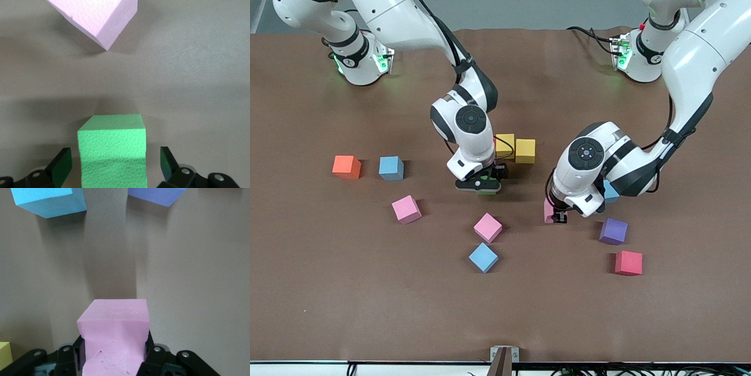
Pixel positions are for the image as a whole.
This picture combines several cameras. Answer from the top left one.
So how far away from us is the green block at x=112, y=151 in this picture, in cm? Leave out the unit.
13.3
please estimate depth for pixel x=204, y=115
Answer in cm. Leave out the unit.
18.9
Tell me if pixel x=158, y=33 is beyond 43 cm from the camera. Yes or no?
no
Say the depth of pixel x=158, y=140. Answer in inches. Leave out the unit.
7.6
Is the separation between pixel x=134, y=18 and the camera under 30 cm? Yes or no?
yes
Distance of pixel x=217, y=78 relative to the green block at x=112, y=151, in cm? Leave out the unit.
15.2
